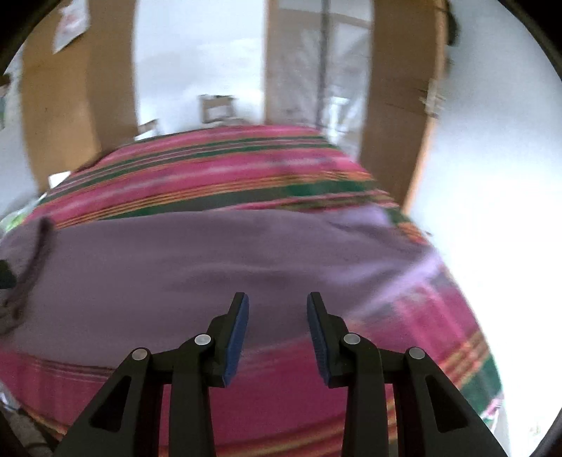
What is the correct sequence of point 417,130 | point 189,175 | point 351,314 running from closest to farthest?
point 351,314, point 189,175, point 417,130

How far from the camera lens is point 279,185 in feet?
0.93

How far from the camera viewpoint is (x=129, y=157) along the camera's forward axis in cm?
42.8

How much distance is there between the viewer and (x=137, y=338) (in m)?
0.11

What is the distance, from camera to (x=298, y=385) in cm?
10.3

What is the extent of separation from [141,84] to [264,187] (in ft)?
5.34

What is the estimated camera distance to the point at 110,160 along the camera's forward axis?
0.44m

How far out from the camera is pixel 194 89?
1.13m

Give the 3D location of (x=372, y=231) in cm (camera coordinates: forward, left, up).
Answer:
(20.7, -9.4, 1.0)

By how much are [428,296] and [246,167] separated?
0.31 m

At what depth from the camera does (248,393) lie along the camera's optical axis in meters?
0.10

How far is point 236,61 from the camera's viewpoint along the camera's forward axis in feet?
3.42

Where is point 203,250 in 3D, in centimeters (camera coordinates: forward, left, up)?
(17.8, 6.5, -0.8)

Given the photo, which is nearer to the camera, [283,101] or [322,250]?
[322,250]

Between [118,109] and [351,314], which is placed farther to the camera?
[118,109]

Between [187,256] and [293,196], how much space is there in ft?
0.49

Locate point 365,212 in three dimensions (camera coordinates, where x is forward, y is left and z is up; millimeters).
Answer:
(240, -101, 34)

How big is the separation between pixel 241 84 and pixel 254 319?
1.52 meters

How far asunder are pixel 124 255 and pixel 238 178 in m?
0.19

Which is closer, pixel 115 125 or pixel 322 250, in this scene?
pixel 322 250

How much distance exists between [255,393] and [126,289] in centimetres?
12.6

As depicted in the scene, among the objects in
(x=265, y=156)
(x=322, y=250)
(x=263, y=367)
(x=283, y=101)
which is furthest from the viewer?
(x=283, y=101)

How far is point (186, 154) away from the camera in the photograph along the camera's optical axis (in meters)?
0.40
